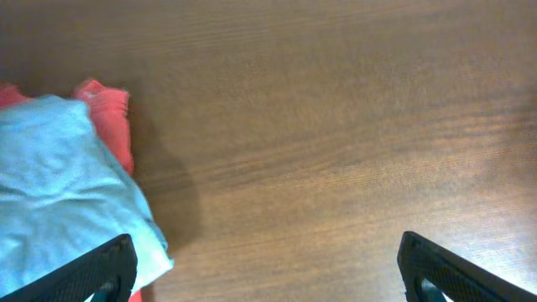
Please report the left/right offset of the small red shirt at [110, 118] from the gripper. I need it in centimeters. Round it. Looks like 16 centimetres left.
Please report the left/right offset of the bunched grey-blue shirt at [59, 193] from the gripper. I need it in centimeters. Round it. Looks like 18 centimetres left.
How far in front of the tool tip does the bunched grey-blue shirt at [59, 193] sit along the tool axis, ignoring sideways offset? I need it in centimeters. Round it. The bunched grey-blue shirt at [59, 193] is 12 centimetres ahead.
How far is it, along the gripper's heading, from the fingertips to the small red shirt at [110, 118]? I need it in centimeters. Round it. 19 centimetres.
